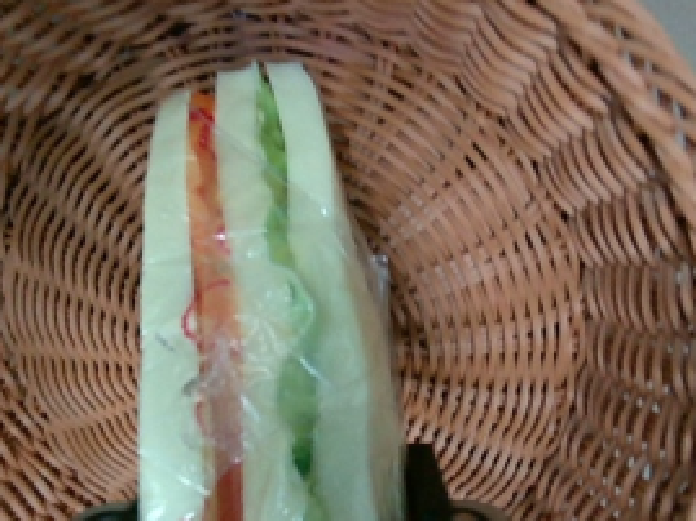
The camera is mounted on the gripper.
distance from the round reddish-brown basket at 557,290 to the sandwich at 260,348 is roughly 110 mm
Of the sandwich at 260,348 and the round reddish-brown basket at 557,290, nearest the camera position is the sandwich.
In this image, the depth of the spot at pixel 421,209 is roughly 192 mm.
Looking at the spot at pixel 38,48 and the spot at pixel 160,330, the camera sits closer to the spot at pixel 160,330.
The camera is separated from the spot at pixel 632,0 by 129 mm.
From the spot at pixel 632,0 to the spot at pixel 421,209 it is 85 mm.
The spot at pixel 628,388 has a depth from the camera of 177 mm.
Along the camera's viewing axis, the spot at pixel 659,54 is 131 mm out.
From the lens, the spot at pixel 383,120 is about 188 mm away.
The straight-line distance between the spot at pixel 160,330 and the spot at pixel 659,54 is 127 mm.
